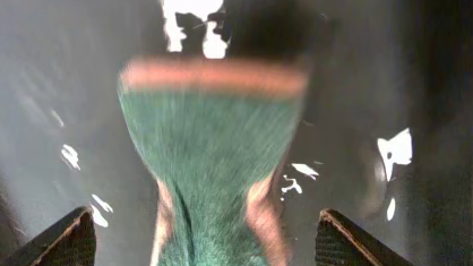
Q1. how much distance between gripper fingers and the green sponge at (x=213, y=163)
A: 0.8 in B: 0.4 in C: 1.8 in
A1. A: 0.8 in

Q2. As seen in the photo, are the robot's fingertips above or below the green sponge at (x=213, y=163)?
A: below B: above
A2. A: below

